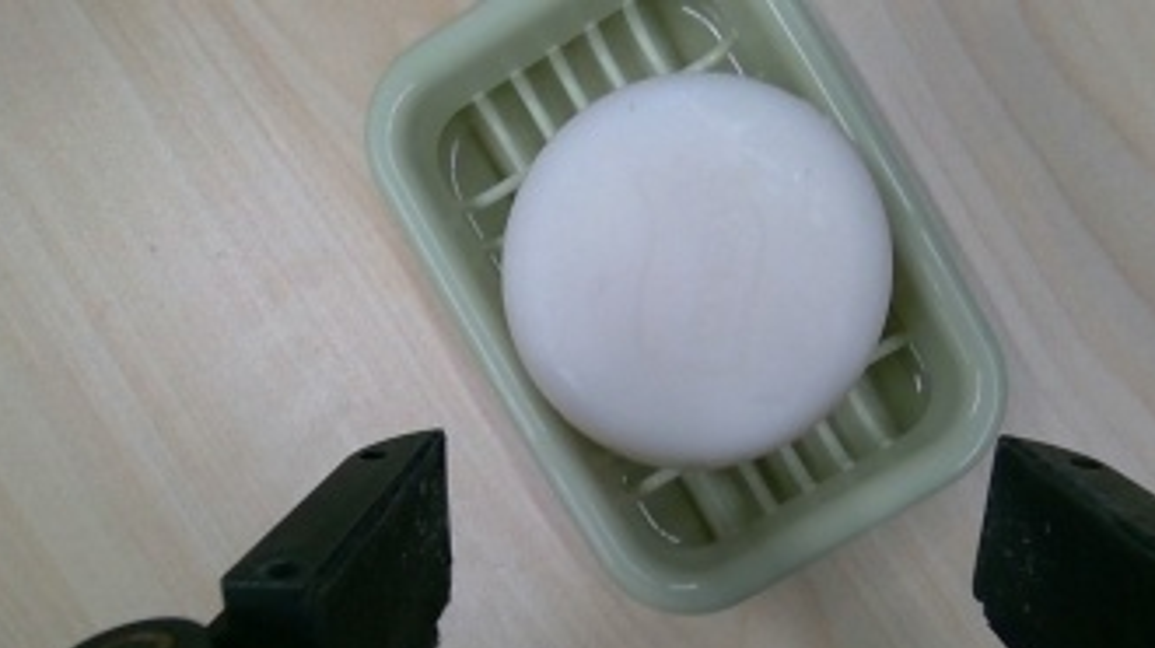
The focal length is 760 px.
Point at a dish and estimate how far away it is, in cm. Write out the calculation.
Position in the image: (953, 373)
Edge pixels: (485, 372), (894, 141)
Size in pixels = sqrt((894 - 485)^2 + (372 - 141)^2) = 470 px
Real size ≈ 8.7 cm
Distance = focal length * real size / size in pixels = 760 * 8.7 / 470 = 14.1 cm
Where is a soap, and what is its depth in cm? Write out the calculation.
Position in the image: (698, 267)
Edge pixels: (555, 408), (835, 129)
Size in pixels = sqrt((835 - 555)^2 + (408 - 129)^2) = 395 px
Real size ≈ 6.4 cm
Distance = focal length * real size / size in pixels = 760 * 6.4 / 395 = 12.3 cm
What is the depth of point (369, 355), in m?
0.180
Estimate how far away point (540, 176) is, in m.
0.124
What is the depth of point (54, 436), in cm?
18.4
